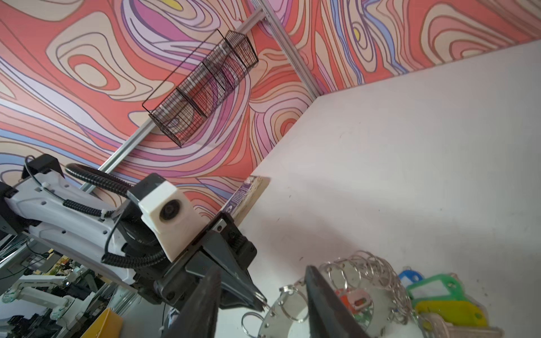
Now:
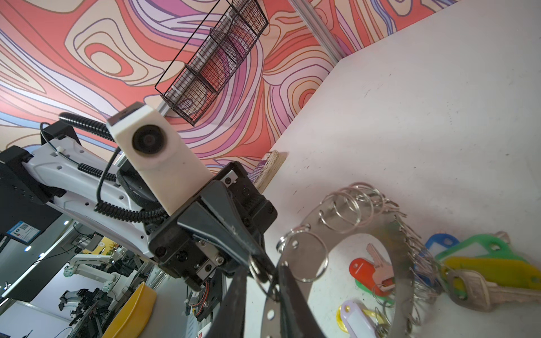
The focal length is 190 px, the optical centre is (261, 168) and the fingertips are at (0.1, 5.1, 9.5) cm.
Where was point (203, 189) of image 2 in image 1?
[202, 238]
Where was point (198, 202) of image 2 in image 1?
[201, 252]
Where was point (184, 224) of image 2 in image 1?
[192, 271]
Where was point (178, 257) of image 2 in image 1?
[181, 297]
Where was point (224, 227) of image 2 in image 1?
[228, 273]
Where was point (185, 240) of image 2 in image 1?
[189, 283]
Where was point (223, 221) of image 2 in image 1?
[227, 268]
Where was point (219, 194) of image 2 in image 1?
[219, 245]
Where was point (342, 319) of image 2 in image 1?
out of view
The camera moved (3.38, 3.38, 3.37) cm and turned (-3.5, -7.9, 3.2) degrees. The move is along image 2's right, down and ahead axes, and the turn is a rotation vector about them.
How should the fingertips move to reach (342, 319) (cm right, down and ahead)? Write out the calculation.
Match in image 1: out of view, so can't triangulate
Depth by eye ~ 18.7 cm
Right of the camera ~ 8.1 cm
Down from the camera ~ 13.9 cm
Offset = (right, down, depth) - fingertips = (8.1, 13.9, 18.7) - (0.1, 5.1, 9.5) = (8.0, 8.8, 9.2) cm
If I closed now, would that point be between the fingertips? no
